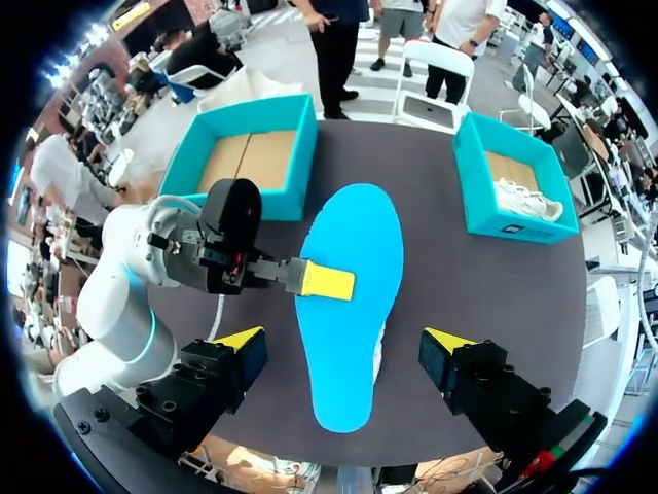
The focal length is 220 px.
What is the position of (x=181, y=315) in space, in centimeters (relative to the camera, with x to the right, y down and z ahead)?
(-44.9, 17.2, 45.6)

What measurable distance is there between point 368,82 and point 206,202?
2.21 meters

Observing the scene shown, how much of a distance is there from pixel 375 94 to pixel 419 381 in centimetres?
211.0

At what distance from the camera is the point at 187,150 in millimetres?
444

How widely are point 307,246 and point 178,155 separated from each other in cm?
54.3

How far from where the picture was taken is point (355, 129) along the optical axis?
0.56 m

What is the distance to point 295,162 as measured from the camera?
1.280ft

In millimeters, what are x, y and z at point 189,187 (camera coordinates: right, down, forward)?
(-451, -191, 494)

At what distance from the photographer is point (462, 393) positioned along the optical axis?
0.06m

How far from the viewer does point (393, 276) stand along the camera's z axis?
17.5cm

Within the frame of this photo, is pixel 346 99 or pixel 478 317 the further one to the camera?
pixel 346 99

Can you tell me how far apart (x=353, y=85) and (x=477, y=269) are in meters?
2.02

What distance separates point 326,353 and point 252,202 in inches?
6.25

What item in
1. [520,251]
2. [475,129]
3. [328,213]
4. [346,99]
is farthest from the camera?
[346,99]

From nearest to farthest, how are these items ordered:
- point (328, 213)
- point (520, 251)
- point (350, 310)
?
point (350, 310) < point (328, 213) < point (520, 251)

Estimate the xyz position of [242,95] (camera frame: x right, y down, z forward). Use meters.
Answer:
(-0.660, -1.021, 1.007)

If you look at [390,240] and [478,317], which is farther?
[478,317]

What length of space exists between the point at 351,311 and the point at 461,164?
539mm

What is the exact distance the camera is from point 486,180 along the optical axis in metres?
0.38

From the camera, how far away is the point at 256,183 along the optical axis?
1.710ft

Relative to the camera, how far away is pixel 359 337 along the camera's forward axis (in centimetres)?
17.0

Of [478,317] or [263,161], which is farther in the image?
[263,161]

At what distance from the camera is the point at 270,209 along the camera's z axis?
17.10 inches
